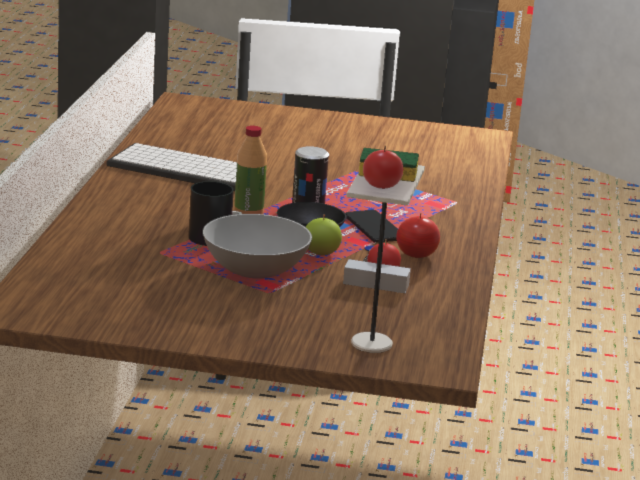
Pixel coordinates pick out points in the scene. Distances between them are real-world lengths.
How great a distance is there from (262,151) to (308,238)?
10.99 inches

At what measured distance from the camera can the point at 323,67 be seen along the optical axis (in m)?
4.248

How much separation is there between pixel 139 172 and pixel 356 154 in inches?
19.64

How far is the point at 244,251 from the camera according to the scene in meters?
2.955

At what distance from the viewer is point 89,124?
10.976ft

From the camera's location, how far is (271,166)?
3.427m

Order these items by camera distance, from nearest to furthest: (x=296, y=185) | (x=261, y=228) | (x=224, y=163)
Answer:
(x=261, y=228) → (x=296, y=185) → (x=224, y=163)

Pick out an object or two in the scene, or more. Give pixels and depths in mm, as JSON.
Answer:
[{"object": "keyboard", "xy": [174, 164], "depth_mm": 3345}, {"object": "phone", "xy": [371, 225], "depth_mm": 3127}]

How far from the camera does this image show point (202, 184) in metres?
3.024

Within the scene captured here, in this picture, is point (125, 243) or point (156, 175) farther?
point (156, 175)

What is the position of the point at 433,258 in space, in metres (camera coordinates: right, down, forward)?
(0.212, 0.035, 3.016)

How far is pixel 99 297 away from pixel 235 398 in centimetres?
136.4

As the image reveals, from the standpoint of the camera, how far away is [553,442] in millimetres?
3975

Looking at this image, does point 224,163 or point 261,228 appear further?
point 224,163

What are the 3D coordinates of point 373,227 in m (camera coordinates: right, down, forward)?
(0.103, -0.024, 3.118)

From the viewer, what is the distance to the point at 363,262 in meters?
2.889

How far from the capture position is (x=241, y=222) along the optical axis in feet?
9.738

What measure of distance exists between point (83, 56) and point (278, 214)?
6.229ft
